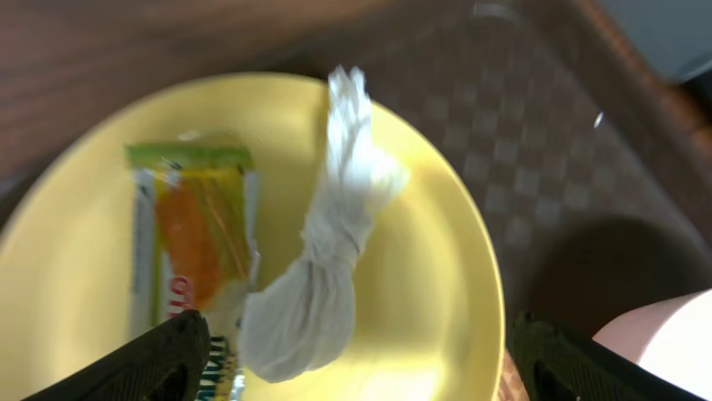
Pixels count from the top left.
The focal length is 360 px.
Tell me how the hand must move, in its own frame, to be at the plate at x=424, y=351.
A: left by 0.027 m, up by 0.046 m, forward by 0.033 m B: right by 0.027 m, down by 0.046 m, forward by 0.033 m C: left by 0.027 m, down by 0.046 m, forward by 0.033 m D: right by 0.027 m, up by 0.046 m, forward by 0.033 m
B
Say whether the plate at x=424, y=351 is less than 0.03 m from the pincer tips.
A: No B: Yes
A
